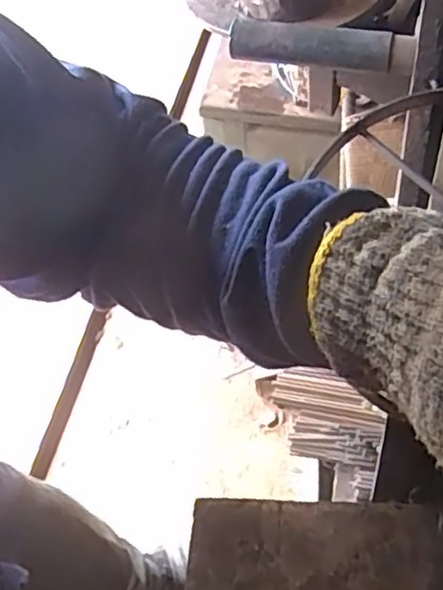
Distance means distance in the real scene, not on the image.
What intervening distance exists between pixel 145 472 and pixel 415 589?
1.106 m

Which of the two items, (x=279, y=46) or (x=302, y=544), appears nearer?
(x=302, y=544)

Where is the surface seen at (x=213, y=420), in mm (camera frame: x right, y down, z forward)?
(-13, 241, 1295)

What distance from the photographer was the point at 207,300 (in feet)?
0.917

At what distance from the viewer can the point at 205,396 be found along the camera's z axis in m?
1.326

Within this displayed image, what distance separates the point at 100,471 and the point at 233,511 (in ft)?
3.628

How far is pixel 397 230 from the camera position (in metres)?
0.227

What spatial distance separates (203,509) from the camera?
24.8 cm

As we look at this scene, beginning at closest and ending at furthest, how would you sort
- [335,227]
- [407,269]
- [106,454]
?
[407,269]
[335,227]
[106,454]

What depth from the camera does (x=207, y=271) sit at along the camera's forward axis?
0.906 feet

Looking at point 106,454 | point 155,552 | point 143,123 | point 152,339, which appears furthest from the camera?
point 152,339

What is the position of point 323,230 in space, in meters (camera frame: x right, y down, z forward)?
(0.038, -0.024, 0.236)

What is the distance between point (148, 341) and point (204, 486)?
1.185 feet

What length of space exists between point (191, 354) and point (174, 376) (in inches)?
2.23

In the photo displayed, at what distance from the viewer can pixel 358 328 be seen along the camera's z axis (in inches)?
8.54

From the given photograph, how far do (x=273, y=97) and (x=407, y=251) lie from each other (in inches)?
37.28

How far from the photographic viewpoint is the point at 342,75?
2.545 ft

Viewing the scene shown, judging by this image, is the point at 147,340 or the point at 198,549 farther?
the point at 147,340

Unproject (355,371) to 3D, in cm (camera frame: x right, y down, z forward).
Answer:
(4.7, 2.6, 22.4)

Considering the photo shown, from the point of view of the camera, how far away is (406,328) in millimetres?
200

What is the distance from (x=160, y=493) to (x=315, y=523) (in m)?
1.062

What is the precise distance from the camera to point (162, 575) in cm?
113.0

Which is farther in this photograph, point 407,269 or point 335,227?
point 335,227
